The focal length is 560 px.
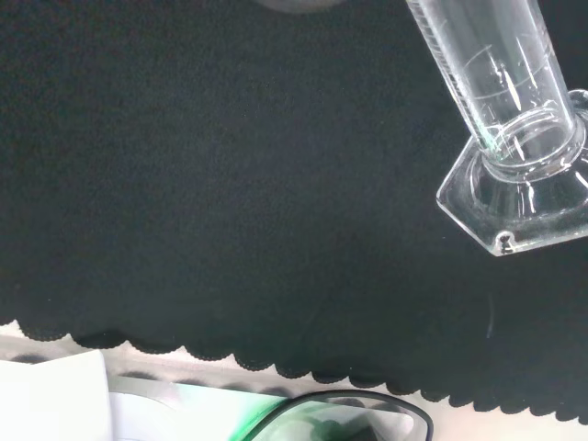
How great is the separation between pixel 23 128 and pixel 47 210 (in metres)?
0.050

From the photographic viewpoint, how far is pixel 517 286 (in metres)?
0.442

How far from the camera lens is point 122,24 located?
0.268 m

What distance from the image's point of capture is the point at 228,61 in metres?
0.290

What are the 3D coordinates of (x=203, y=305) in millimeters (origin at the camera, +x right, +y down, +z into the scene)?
(-62, 57, 377)

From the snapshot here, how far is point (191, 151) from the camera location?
312 millimetres

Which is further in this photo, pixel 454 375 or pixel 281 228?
pixel 454 375

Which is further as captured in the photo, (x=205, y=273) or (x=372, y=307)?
(x=372, y=307)

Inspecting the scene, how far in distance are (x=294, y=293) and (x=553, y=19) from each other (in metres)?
0.231

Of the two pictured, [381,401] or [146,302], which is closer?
[146,302]

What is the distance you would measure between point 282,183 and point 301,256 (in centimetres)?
6.0

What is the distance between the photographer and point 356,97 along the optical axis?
319 millimetres

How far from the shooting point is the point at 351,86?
12.38 inches

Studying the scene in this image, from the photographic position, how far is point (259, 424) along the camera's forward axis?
0.447 meters

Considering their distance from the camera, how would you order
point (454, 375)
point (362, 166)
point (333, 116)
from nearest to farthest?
point (333, 116) < point (362, 166) < point (454, 375)

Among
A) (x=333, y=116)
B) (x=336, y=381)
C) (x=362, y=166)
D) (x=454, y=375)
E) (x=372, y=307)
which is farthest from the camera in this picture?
(x=454, y=375)

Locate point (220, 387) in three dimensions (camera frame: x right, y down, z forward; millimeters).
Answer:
(-58, 125, 424)

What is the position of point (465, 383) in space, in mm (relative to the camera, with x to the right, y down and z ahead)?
(149, 143, 499)

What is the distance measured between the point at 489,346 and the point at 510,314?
37mm

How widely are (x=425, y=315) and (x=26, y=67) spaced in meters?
0.319

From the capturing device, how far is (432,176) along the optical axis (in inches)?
14.29

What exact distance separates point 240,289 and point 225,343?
4.9 cm

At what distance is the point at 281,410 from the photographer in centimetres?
44.2
